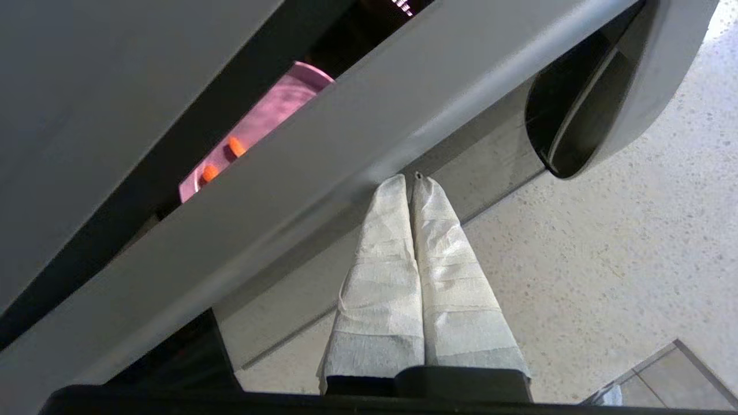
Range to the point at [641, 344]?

~311 mm

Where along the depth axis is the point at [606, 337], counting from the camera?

~319 mm

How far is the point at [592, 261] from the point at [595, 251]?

~9 mm

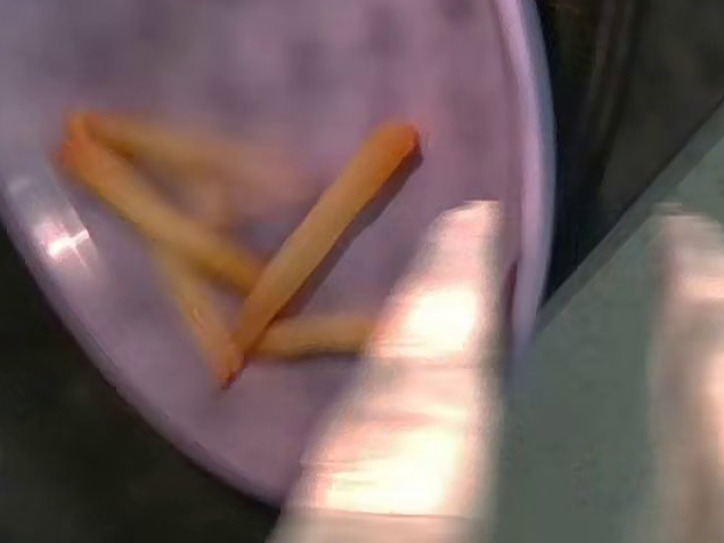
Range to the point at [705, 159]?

~168 mm

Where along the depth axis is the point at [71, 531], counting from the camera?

~283 mm

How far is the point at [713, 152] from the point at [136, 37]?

~150 mm

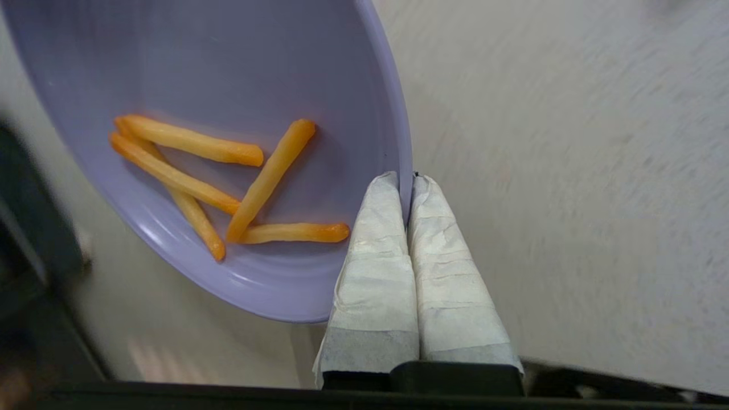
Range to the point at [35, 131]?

~302 mm

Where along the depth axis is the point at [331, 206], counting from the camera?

~183 mm

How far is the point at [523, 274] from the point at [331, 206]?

~157 mm

